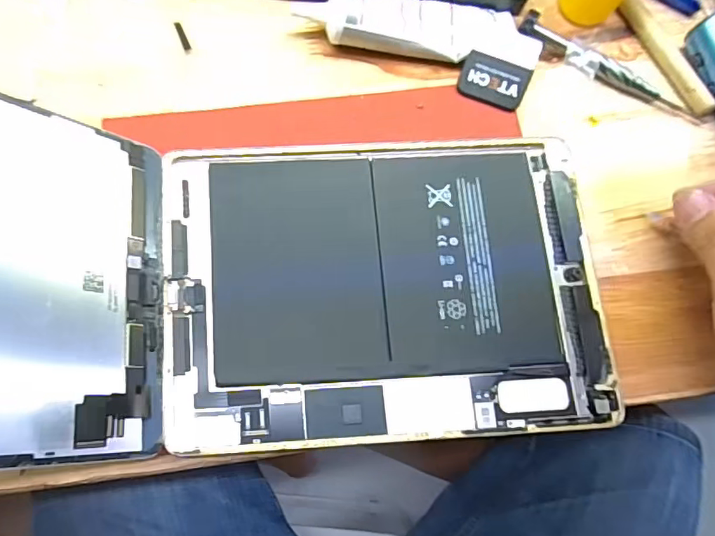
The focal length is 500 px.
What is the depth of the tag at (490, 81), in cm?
30.2
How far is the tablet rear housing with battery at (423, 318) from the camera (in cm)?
27.5
